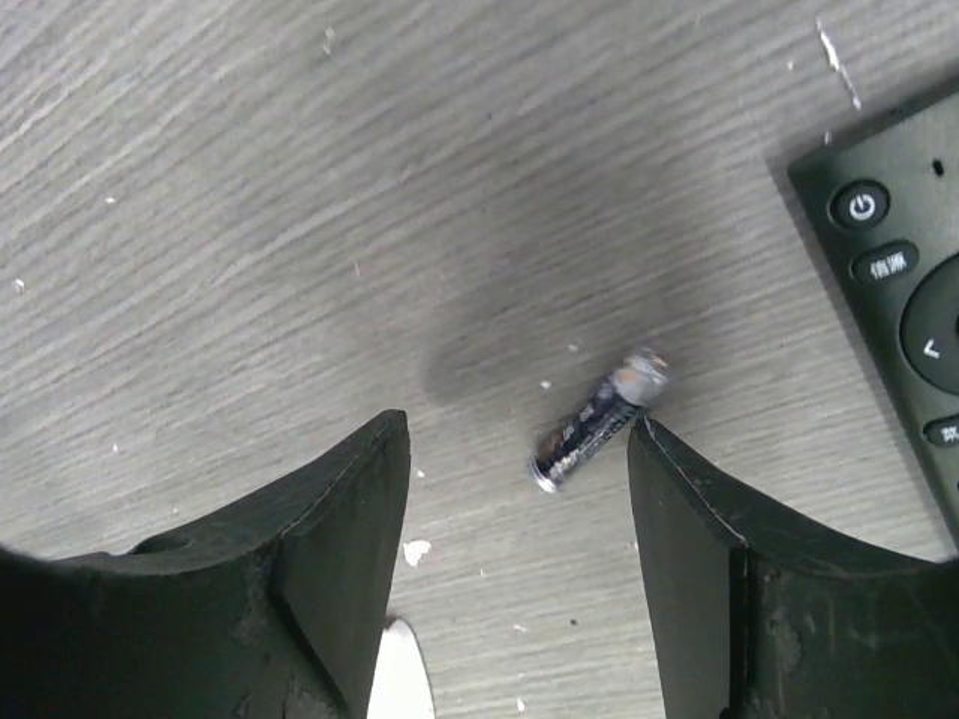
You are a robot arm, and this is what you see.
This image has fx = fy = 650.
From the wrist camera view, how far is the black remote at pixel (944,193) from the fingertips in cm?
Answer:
9.5cm
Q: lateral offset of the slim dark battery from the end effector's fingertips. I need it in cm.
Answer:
right: 2.6cm
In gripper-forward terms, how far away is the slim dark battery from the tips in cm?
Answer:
0.6cm
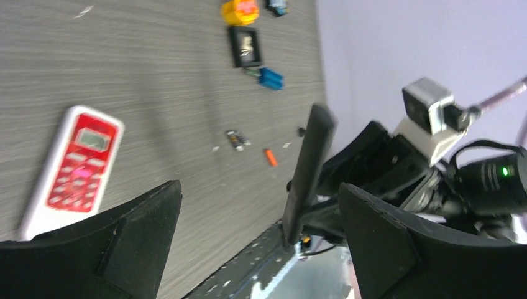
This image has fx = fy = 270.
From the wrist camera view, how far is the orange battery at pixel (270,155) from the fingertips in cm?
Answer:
41.0cm
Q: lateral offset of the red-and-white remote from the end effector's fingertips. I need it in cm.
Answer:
left: 18.2cm
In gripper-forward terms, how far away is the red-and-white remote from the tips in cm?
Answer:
5.1cm
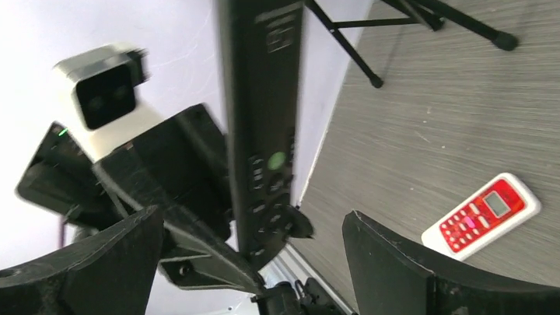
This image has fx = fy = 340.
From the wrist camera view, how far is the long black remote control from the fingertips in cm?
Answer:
8.2cm
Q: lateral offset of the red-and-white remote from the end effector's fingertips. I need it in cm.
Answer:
right: 26.7cm
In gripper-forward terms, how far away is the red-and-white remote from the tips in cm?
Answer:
12.6cm
